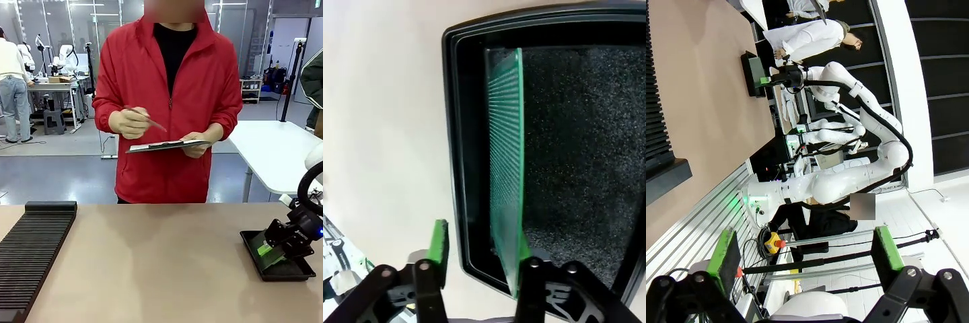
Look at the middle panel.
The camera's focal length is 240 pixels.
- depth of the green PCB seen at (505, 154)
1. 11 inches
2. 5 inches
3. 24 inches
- 2
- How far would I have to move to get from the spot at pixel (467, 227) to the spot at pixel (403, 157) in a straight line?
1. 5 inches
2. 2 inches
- 1
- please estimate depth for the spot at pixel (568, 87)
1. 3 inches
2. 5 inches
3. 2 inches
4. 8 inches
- 2
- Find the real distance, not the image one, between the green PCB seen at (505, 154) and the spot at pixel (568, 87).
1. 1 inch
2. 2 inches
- 2
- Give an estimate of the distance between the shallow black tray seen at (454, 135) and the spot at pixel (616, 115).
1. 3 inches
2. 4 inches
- 2
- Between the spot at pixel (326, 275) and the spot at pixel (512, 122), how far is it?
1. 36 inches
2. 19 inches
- 1
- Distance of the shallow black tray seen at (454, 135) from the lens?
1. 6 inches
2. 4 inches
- 1
